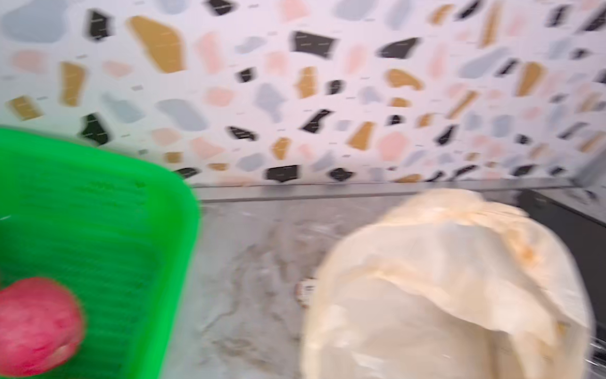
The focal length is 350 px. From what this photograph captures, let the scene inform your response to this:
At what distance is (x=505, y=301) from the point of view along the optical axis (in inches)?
12.62

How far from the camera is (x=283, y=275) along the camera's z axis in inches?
16.98

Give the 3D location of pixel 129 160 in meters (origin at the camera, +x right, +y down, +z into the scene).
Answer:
(-0.175, -0.026, 0.346)

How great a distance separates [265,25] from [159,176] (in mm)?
176

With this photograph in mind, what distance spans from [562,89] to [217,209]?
549 millimetres

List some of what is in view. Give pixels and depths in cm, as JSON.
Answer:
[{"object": "ribbed green plastic basket", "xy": [127, 170], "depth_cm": 34.2}]

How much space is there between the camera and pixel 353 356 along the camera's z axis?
39.0 centimetres

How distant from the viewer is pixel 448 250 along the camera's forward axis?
0.326m

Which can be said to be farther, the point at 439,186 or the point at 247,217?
the point at 439,186

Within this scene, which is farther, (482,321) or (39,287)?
(482,321)

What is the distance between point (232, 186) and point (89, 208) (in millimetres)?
188

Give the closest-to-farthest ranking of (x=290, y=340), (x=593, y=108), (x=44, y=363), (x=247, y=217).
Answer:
(x=44, y=363), (x=290, y=340), (x=247, y=217), (x=593, y=108)

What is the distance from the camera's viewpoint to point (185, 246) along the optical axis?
0.311 meters

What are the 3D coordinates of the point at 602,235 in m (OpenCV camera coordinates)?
(0.459, 0.068, 0.541)

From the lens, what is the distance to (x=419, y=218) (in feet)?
1.011

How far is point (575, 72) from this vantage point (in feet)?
1.742

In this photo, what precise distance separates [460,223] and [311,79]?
0.731ft

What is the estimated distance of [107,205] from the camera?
36.9cm
